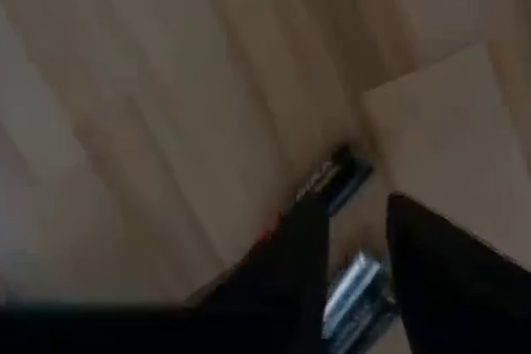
the silver-grey battery @ (360, 309) forward distance from tips along the gripper's pointing direction = 1.4 inches
planar TCP move to the silver-grey battery @ (360, 309) = Right by 0.2 inches; down by 2.3 inches
